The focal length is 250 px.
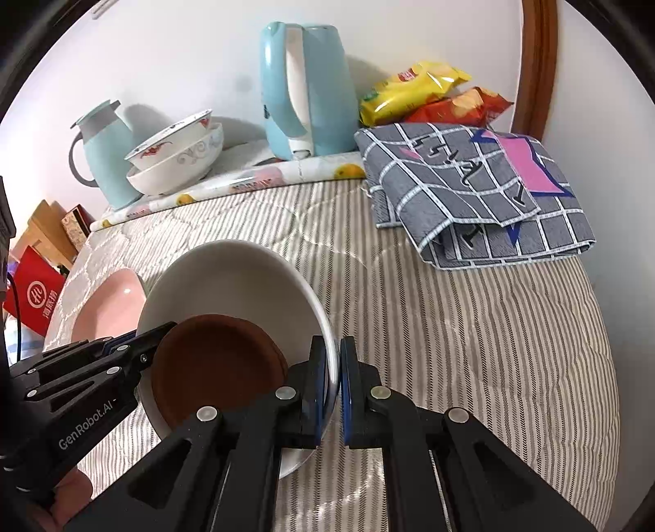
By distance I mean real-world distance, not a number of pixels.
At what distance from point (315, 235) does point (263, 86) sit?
176 millimetres

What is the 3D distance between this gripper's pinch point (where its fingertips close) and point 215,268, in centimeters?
7.9

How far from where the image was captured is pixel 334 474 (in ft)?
0.450

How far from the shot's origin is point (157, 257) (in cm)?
28.2

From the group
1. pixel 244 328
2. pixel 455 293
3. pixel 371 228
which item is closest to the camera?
pixel 244 328

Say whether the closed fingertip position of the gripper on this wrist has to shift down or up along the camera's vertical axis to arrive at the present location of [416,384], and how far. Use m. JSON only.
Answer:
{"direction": "down", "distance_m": 0.041}

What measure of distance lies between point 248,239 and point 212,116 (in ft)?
1.104

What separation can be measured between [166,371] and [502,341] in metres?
0.239

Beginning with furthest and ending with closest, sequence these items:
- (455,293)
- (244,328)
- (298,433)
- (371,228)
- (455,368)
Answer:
(371,228) → (455,293) → (455,368) → (244,328) → (298,433)

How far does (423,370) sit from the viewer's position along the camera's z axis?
6.72 inches

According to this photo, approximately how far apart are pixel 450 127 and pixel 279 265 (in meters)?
0.263

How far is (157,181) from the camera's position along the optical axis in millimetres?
295

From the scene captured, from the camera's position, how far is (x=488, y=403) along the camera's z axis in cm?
14.7

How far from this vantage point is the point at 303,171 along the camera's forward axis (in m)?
0.292

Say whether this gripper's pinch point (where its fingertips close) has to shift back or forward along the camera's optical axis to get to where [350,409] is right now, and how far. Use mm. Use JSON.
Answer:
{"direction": "back", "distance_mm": 55}

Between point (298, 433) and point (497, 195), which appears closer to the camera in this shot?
point (298, 433)

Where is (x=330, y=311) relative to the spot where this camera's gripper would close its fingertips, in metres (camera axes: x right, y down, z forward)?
(-0.003, -0.009, 0.080)

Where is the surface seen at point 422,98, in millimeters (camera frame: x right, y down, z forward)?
(127, -255, 273)

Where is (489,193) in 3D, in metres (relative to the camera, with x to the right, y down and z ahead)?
(0.166, -0.090, 0.219)

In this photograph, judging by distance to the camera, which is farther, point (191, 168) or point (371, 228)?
point (191, 168)

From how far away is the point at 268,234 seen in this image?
0.888 feet

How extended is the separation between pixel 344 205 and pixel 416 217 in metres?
0.114

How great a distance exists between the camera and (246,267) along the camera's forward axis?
128 millimetres

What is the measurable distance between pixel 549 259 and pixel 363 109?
0.318 m

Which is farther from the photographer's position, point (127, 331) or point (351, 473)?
point (127, 331)

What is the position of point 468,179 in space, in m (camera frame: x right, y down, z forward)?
(0.145, -0.107, 0.226)

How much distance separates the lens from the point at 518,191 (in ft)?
0.696
